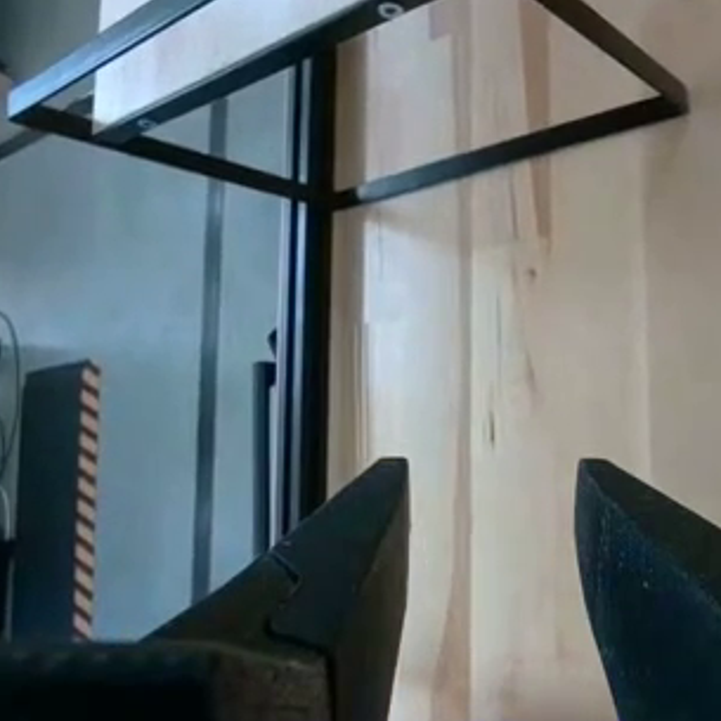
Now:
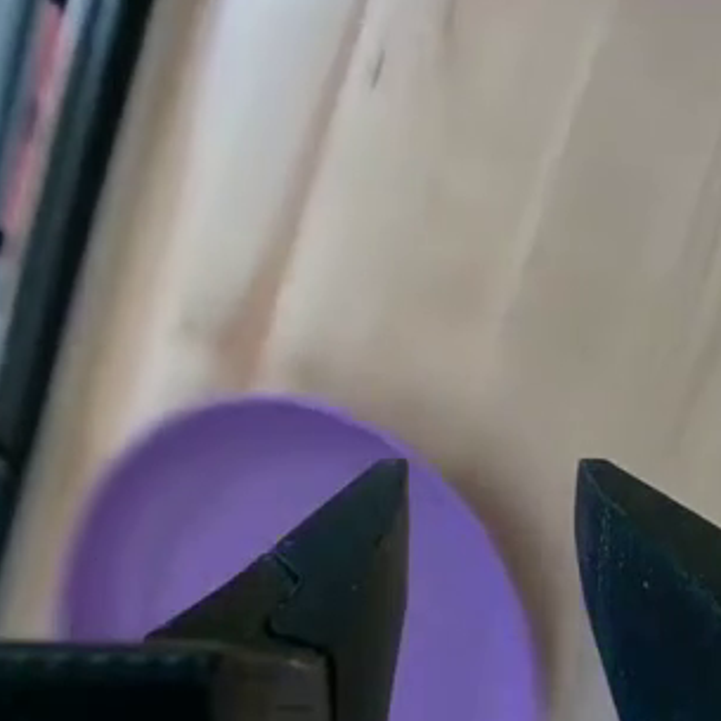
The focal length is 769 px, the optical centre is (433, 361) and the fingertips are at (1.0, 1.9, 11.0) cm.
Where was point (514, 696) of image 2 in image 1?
out of view
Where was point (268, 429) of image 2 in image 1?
out of view
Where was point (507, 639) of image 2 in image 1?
out of view
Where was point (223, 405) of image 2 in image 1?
out of view
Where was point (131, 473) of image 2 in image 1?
out of view
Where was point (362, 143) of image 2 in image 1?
[498, 491]
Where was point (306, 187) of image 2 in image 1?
[466, 537]
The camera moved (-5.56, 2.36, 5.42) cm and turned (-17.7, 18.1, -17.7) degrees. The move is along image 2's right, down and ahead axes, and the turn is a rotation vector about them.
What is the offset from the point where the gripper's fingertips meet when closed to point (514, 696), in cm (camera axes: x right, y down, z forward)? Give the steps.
In image 1: out of view, so can't triangulate
Depth by eye ~ 25.4 cm
Right of the camera = (x - centre x) * depth / focal length = (514 - 433) * 25.4 / 769 = 2.7 cm
Down from the camera = (y - centre y) * depth / focal length = (696 - 361) * 25.4 / 769 = 11.1 cm
From the fingertips = (right, down, depth) - fingertips = (2.7, 11.1, 25.4) - (1.0, 1.9, 11.0) = (1.7, 9.2, 14.4) cm
Would closing now pinch that exact spot? no
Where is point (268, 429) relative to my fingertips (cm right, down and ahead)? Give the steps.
In image 1: out of view, so can't triangulate
Depth by eye ~ 27.9 cm
Right of the camera = (x - centre x) * depth / focal length = (268 - 433) * 27.9 / 769 = -6.0 cm
Down from the camera = (y - centre y) * depth / focal length = (429 - 361) * 27.9 / 769 = 2.5 cm
From the fingertips = (right, down, depth) - fingertips = (-6.0, 2.5, 27.9) - (1.0, 1.9, 11.0) = (-7.0, 0.6, 16.9) cm
Would closing now pinch that exact spot? no
